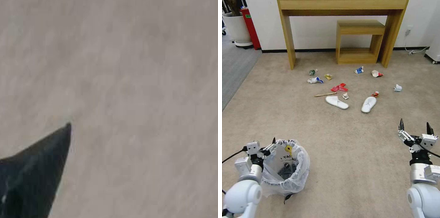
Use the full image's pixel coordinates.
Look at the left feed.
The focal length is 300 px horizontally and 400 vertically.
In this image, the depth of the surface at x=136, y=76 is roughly 66.0 centimetres.
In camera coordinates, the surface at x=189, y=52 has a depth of 67.8 centimetres.
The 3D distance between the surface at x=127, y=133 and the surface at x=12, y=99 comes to 25.1 centimetres.
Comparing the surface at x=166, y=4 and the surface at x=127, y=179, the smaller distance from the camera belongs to the surface at x=127, y=179.
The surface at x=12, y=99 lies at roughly 67.3 centimetres from the camera.
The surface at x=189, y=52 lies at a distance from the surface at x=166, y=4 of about 16.7 centimetres.
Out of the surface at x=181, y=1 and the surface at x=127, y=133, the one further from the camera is the surface at x=181, y=1.
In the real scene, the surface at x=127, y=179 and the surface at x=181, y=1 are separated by 44.1 centimetres, point to point.
